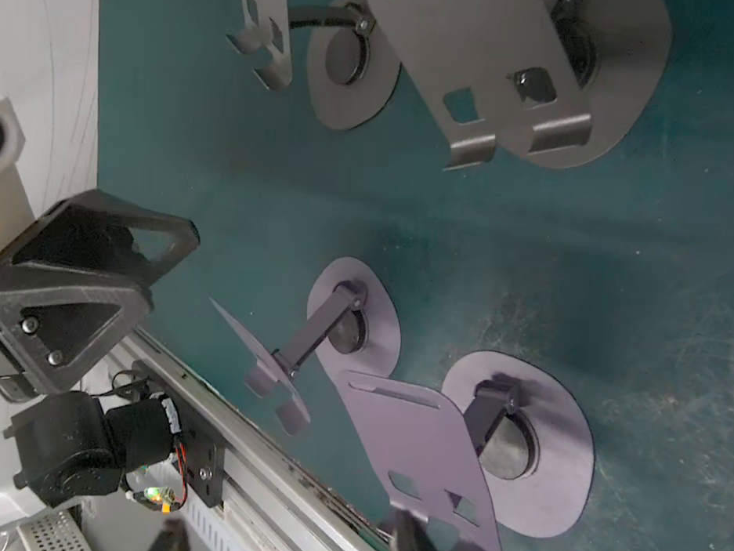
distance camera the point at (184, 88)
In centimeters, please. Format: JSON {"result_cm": 49.4}
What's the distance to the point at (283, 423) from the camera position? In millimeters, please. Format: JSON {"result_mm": 387}
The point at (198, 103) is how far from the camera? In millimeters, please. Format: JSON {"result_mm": 479}
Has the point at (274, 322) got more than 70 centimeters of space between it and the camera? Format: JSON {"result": false}
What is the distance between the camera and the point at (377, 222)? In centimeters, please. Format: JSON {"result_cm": 34.2}
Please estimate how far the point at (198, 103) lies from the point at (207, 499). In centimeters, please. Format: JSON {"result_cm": 35.7}
